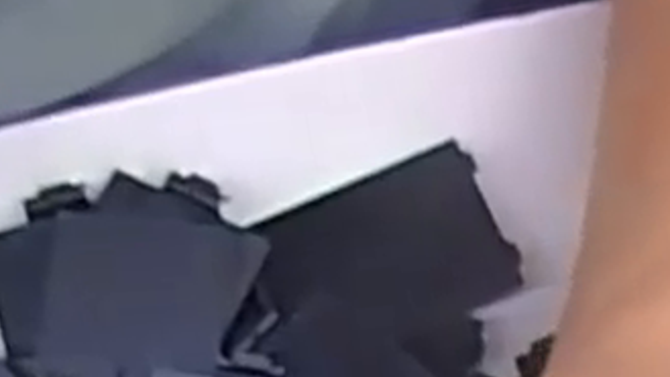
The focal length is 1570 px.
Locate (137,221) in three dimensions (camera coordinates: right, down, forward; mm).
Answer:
(-50, 8, 400)

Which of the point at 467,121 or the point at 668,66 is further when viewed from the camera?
the point at 467,121

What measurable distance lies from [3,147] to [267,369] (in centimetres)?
10.0

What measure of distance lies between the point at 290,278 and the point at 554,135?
0.255 ft

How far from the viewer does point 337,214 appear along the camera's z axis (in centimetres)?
40.8

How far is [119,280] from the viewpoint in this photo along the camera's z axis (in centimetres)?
39.3

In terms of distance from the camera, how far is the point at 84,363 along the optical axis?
15.13 inches

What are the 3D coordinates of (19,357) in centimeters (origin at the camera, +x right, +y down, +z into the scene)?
(-7.7, 4.1, 38.5)

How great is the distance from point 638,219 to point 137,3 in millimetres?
140

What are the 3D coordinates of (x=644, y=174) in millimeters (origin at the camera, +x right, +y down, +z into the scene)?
(65, -3, 327)

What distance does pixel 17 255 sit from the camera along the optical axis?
0.401 metres

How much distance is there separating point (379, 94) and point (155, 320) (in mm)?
89

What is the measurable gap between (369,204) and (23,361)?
9.6cm

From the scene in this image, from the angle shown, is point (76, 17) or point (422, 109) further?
point (422, 109)

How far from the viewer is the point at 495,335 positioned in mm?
395

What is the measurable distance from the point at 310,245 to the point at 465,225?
1.59 inches

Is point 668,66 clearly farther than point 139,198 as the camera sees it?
No

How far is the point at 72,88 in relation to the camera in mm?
420

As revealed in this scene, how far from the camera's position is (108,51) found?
15.97 inches

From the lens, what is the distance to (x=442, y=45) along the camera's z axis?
1.394 feet

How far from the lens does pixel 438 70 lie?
1.389 ft
